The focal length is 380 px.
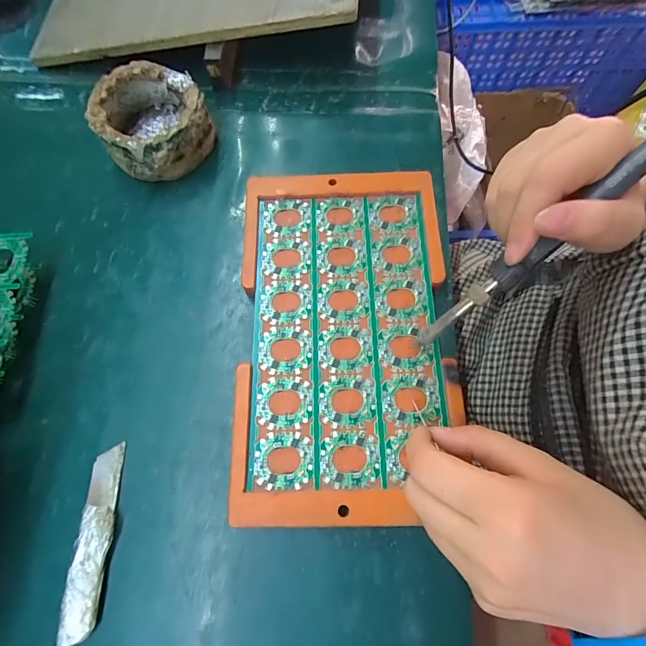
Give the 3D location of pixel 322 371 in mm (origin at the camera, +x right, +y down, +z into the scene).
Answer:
(0, 31, 245)

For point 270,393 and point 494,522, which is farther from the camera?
point 270,393

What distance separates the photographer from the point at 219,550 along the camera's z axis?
0.727 ft

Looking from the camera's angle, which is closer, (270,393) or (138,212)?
(270,393)

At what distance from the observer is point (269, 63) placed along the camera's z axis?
1.118 ft

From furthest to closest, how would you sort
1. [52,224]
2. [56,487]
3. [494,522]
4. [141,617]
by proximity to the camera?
[52,224] > [56,487] > [141,617] > [494,522]

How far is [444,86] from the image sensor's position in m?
0.77

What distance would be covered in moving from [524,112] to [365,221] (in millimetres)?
958

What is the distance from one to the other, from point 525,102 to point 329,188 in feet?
3.11

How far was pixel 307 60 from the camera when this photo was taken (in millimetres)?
341

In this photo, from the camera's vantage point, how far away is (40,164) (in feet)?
1.04

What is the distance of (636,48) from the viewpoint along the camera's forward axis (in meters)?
0.91

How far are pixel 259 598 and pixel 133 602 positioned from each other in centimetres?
7.3

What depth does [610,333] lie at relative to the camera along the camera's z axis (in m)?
0.20

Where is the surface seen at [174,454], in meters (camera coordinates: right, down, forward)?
(-0.095, 0.084, 0.241)

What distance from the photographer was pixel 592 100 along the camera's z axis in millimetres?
1007

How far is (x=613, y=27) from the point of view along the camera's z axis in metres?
0.85

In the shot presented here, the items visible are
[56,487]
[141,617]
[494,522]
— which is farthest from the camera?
[56,487]

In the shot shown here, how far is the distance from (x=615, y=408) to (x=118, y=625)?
29.3 centimetres

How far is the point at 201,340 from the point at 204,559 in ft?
0.44

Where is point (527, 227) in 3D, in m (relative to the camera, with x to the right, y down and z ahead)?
(0.102, -0.048, 0.188)

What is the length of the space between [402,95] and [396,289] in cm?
19.1

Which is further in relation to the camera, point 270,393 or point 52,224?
point 52,224
